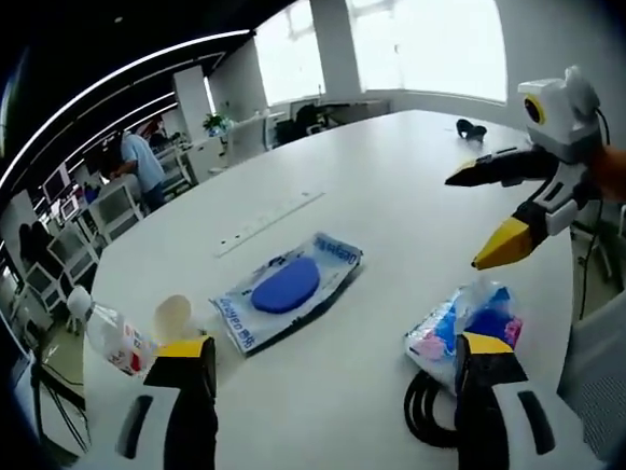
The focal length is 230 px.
Query: what is distance between pixel x=373, y=114 and pixel x=383, y=257
1. 225 cm
2. 136 cm
Result: 1. 225 cm
Query: Depth of pixel x=373, y=114 from the viewer?
1. 97 cm
2. 455 cm
3. 988 cm
4. 210 cm
Result: 4. 210 cm
Query: Please tell me the depth of pixel x=360, y=201 as seen from the camera.
1. 94 cm
2. 49 cm
3. 13 cm
4. 25 cm
Result: 2. 49 cm
Query: Do you think pixel x=327, y=78 or pixel x=418, y=412 is closer to the camera?
1. pixel x=418, y=412
2. pixel x=327, y=78
Result: 1. pixel x=418, y=412
Query: So is pixel x=235, y=386 further from the camera than 41 cm, would you say?
1. Yes
2. No
Result: 2. No
